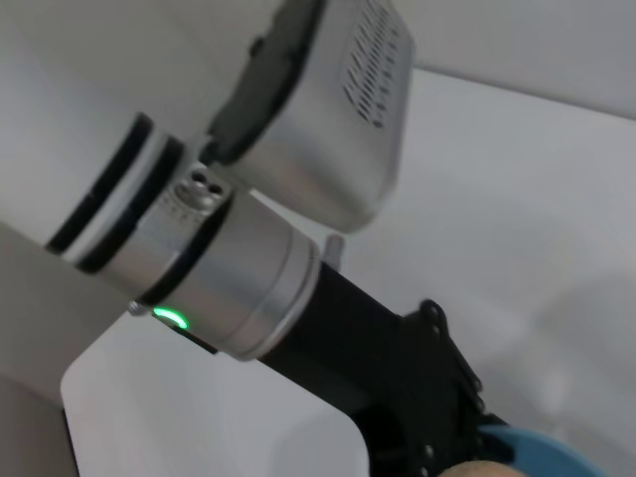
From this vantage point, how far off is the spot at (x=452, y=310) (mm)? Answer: roughly 508mm
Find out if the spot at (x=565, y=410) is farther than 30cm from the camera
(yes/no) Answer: yes
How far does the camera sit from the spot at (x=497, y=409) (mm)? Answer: roughly 432mm
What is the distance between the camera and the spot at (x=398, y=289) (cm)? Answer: roughly 55.8cm
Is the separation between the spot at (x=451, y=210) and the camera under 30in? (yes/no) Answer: yes
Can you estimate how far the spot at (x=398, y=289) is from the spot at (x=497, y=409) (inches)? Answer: roughly 6.2in
